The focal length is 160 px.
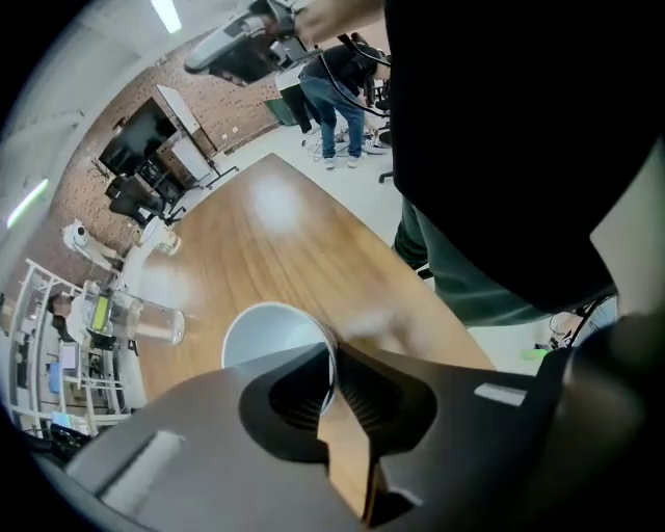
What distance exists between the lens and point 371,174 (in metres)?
1.325

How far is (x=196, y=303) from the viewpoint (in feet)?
0.707

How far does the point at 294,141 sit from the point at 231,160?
122.9 centimetres

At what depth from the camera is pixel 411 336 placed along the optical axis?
14.6 centimetres

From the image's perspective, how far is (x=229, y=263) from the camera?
0.783ft

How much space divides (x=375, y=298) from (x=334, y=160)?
5.605 feet

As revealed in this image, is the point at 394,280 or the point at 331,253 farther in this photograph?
the point at 331,253

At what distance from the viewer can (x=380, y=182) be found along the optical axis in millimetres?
1243

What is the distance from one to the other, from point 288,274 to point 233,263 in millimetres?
111

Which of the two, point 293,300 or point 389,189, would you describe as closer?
point 293,300

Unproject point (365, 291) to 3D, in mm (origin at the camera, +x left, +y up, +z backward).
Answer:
(-40, -32, -178)

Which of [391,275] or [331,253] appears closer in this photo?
[391,275]

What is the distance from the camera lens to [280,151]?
187.9cm

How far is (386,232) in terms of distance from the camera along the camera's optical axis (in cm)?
105.6

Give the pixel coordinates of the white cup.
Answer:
(273, 334)

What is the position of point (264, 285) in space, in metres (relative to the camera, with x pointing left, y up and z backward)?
(0.092, -0.030, -0.206)

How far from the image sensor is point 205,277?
0.237 m

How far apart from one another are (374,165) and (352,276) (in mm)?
1598
